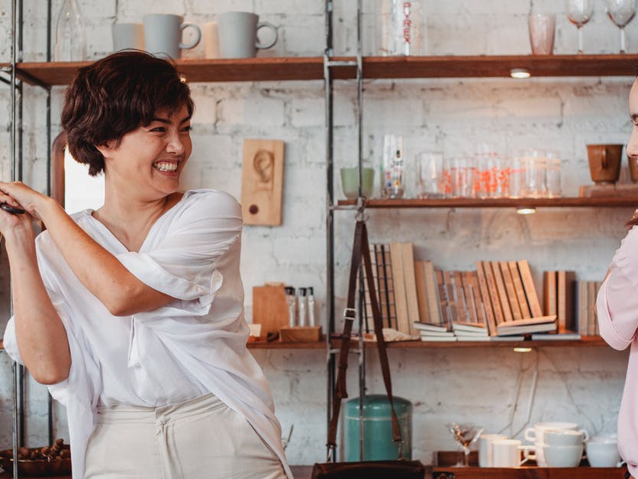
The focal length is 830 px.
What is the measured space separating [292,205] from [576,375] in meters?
1.27

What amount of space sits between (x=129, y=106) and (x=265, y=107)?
1721mm

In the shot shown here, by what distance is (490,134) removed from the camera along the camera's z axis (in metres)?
3.16

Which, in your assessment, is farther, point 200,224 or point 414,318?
point 414,318

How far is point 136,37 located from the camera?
3.00 metres

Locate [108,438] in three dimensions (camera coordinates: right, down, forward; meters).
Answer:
(-0.37, 0.35, 1.50)

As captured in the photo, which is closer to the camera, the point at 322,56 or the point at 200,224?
the point at 200,224

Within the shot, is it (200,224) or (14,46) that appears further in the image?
(14,46)

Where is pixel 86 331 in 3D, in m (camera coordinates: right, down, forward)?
(-0.42, 0.17, 1.54)

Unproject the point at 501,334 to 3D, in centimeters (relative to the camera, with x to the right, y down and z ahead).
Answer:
(63, 33, 284)

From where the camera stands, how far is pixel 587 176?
3138 millimetres

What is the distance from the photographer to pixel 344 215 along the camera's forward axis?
3.19 metres

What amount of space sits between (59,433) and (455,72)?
204 centimetres

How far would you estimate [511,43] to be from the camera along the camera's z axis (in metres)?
3.16

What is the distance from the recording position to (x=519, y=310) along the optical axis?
117 inches

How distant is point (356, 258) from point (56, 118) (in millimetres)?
1383

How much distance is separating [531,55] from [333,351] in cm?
122

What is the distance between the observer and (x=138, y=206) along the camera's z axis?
162cm

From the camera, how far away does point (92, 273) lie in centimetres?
142

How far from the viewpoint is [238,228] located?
160cm

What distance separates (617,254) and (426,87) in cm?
188
